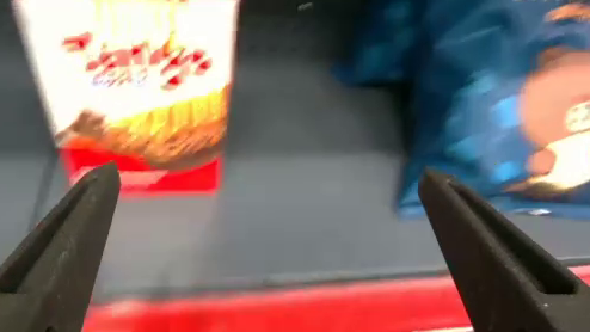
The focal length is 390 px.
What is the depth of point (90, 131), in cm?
23.7
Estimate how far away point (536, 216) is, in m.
0.305
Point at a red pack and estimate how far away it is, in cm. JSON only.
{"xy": [128, 34], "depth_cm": 20.2}
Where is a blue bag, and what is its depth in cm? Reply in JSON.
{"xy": [521, 103], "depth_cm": 26.3}
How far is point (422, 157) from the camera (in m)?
0.303
